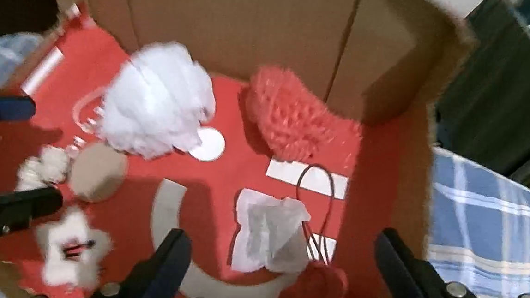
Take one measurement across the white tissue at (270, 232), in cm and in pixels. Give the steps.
True span ≈ 4.3 cm
Endpoints: (240, 230), (304, 235)
Apparent span = √((304 − 240)² + (235 − 230)²) = 64 px
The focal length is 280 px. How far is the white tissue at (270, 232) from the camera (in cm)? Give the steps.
Distance from the camera = focal length × true span ÷ apparent span = 280 × 4.3 ÷ 64 = 18.8 cm
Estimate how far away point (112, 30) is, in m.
0.250
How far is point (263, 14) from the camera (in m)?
0.199
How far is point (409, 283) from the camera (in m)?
0.076
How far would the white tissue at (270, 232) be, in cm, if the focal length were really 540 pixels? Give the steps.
Distance from the camera = focal length × true span ÷ apparent span = 540 × 4.3 ÷ 64 = 36.3 cm
